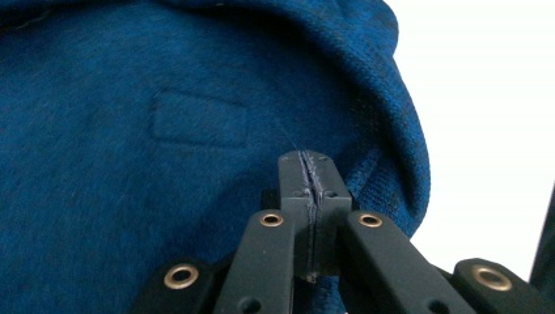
**what is distance of pixel (x=522, y=204) to the camera
(Unit: centimeters)**
about 15.1 cm

**Distance of pixel (x=457, y=69) from the lens (centimeters)?**
about 16.3 cm

**How far away does pixel (x=524, y=66) sit from the point where this was shot (centimeters)?**
about 17.4 cm

